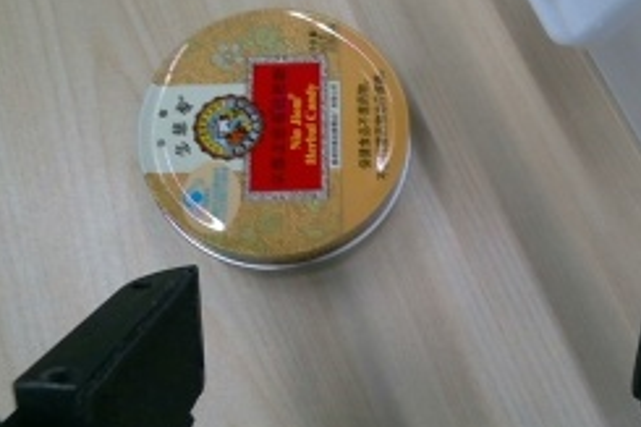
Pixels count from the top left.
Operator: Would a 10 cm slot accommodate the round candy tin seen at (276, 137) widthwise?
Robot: yes
